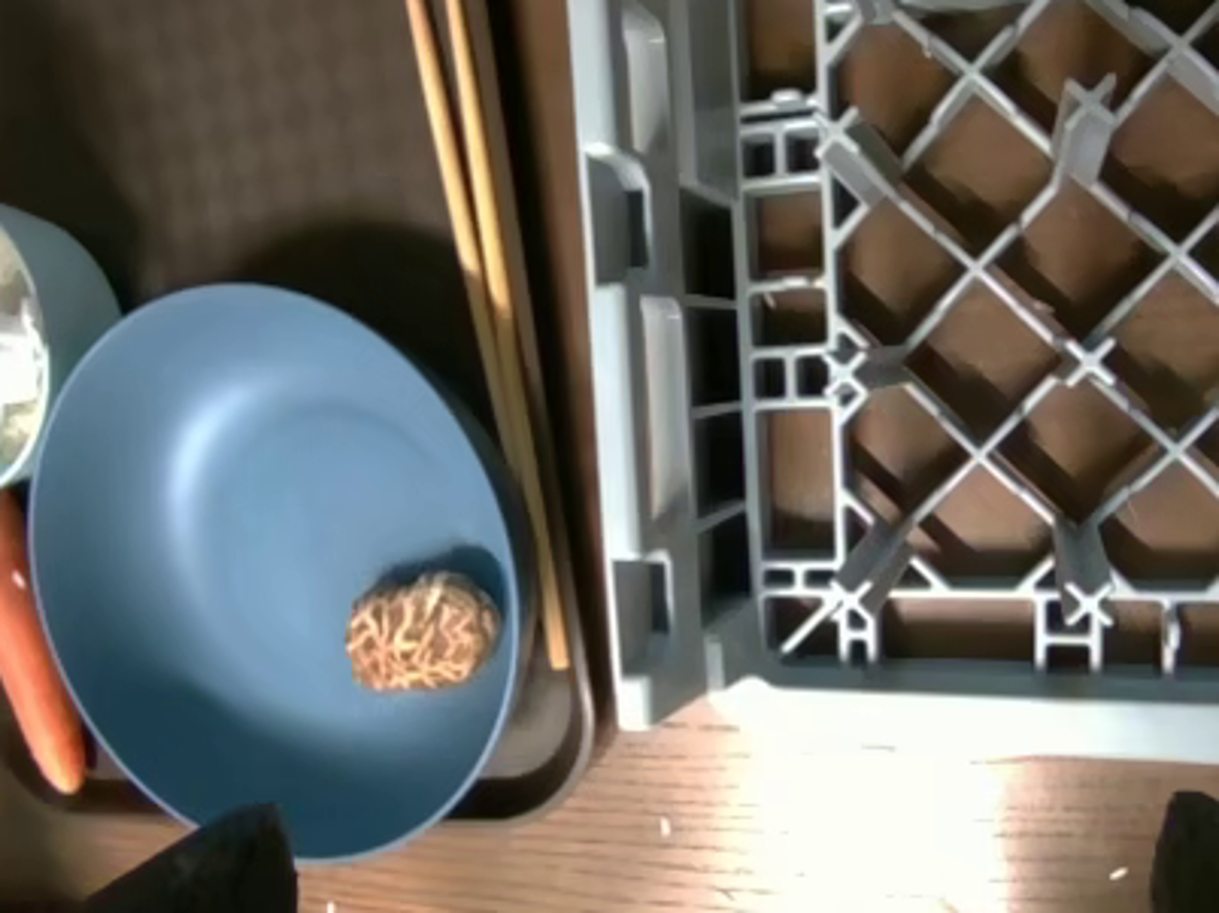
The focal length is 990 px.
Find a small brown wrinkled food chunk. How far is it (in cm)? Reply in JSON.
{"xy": [426, 626], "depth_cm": 34.4}
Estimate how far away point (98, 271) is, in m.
0.382
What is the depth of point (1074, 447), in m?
0.299
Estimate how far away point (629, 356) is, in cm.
23.3
